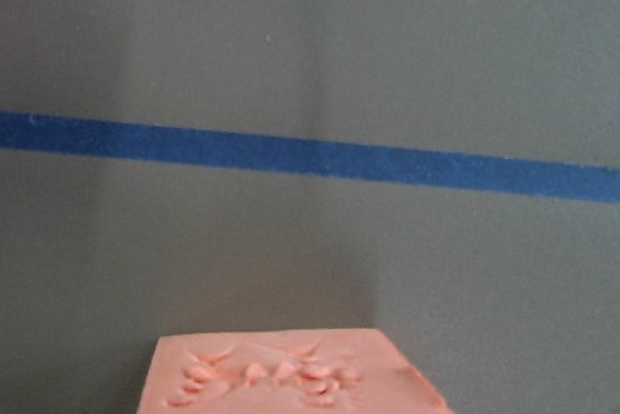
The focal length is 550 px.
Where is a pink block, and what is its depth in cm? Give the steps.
Location: (302, 402)
Opposite edges: (141, 402), (443, 402)
Size in the image = 443 - 141 = 302 px
Physical size ≈ 6.1 cm
Depth = focal length × physical size / size in the image = 550 × 6.1 / 302 = 11.1 cm
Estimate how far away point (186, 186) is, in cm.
15.1
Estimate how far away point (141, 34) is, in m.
0.147
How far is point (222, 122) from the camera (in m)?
0.150
